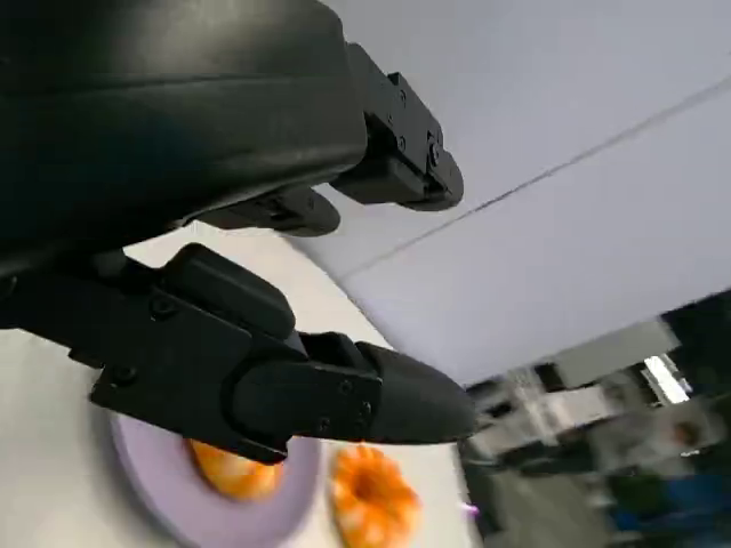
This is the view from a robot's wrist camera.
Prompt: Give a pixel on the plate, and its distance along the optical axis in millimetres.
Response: (173, 502), 263mm

